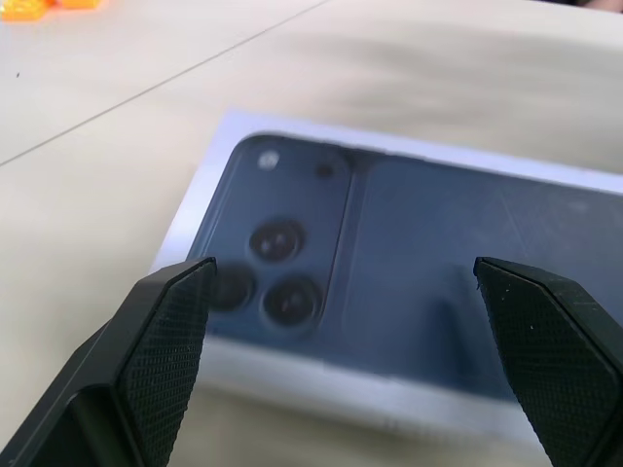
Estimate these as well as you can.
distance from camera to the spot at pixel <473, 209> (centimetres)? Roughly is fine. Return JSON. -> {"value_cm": 12}
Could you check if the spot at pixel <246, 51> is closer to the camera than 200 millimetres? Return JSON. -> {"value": false}
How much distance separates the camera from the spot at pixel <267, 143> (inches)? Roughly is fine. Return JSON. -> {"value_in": 5}
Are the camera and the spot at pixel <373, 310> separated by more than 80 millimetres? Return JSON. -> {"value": true}
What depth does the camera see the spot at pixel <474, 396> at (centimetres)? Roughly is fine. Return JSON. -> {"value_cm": 9}
